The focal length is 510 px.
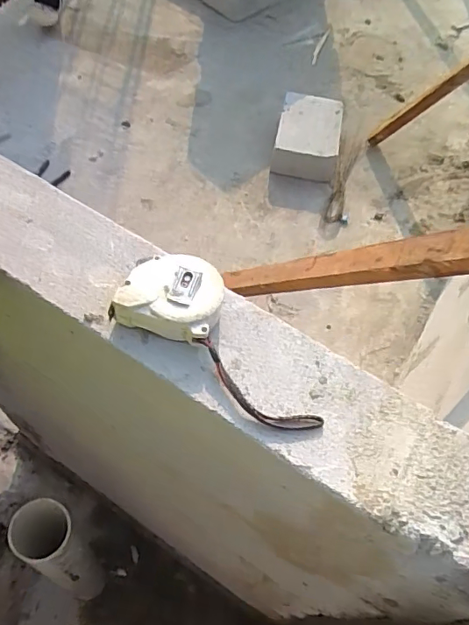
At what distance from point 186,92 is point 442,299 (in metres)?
1.339

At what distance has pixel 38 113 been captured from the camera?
6.267 feet

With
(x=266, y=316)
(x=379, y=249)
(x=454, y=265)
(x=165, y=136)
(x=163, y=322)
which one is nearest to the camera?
(x=163, y=322)

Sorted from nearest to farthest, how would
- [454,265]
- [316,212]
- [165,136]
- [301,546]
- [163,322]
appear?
1. [163,322]
2. [301,546]
3. [454,265]
4. [316,212]
5. [165,136]

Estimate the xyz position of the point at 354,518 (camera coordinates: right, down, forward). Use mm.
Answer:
(83, 144, 349)

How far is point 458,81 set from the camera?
152.8 cm

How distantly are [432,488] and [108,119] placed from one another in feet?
6.145

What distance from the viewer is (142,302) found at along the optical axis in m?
0.366

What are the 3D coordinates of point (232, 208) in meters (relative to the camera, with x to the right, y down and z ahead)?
(-0.010, -0.338, 1.711)

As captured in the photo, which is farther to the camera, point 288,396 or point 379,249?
point 379,249

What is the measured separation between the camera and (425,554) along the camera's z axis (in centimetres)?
33.7

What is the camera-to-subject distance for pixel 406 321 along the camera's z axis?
1497 mm

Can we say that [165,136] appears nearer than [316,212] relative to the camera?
No

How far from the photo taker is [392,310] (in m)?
1.512

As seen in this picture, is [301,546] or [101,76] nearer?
[301,546]

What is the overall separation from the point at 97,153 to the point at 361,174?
36.87 inches

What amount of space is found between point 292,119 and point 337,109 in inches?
6.94

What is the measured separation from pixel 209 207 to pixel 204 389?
4.606 feet

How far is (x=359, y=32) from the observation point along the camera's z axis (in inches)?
100.25

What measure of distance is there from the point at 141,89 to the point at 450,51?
143.6 cm

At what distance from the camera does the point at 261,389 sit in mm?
375

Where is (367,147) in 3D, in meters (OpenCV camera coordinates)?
(0.480, -0.595, 1.930)

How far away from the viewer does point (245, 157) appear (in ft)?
6.132
